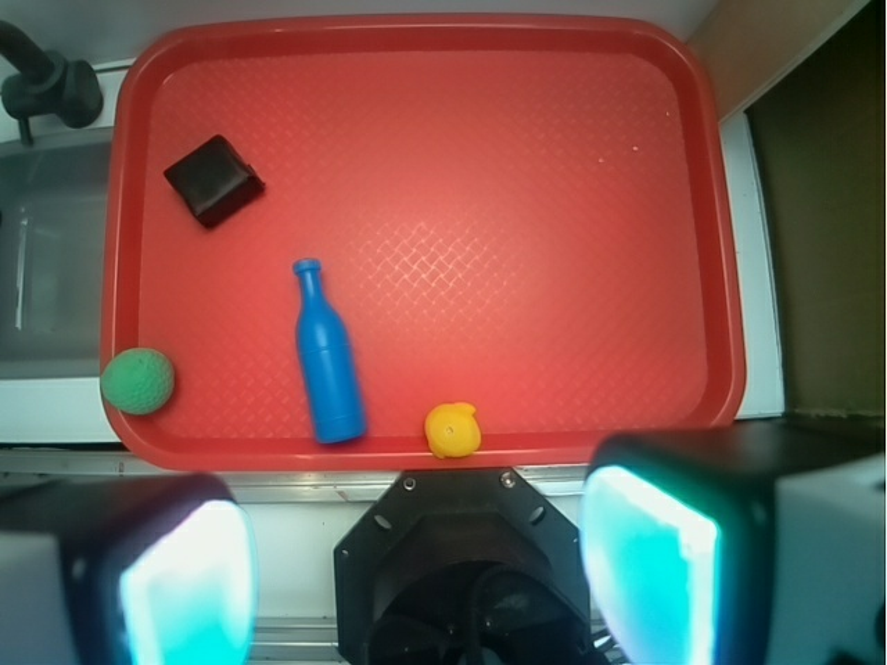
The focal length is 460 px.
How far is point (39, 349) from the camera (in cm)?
30.0
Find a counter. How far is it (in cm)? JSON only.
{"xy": [294, 536], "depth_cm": 29.0}
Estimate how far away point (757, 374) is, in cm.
30.6
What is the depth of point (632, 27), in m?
0.302
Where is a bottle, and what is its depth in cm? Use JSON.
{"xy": [326, 352], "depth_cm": 27.4}
